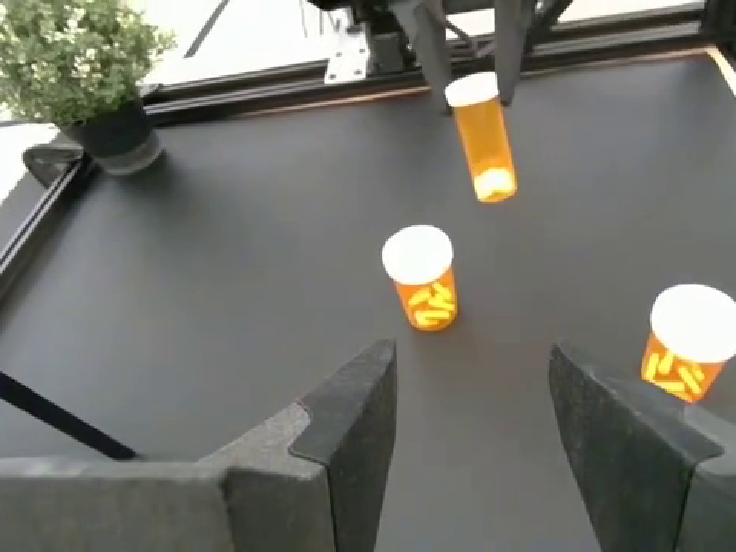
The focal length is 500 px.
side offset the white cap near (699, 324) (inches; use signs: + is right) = 5.3
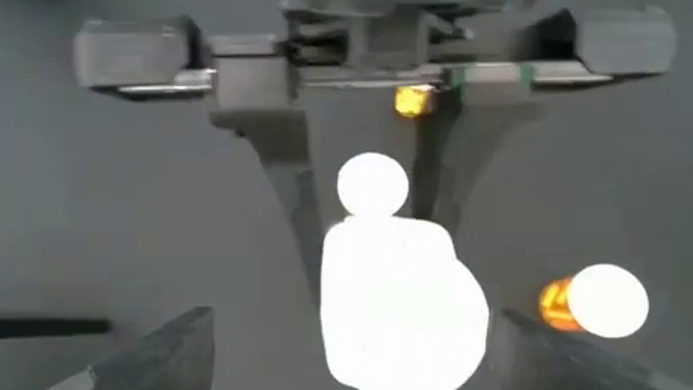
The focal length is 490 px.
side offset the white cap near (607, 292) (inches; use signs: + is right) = 7.0
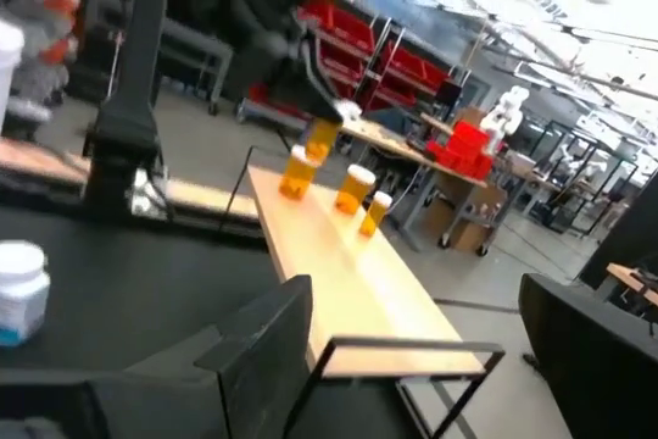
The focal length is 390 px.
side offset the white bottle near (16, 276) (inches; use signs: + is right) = -12.8
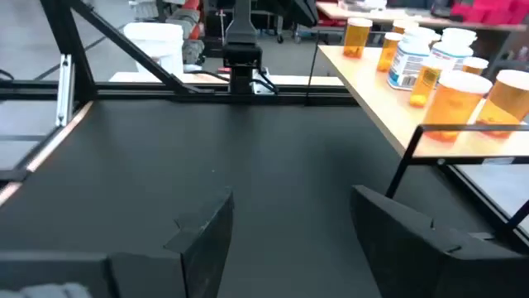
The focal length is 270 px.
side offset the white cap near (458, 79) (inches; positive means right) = 7.5
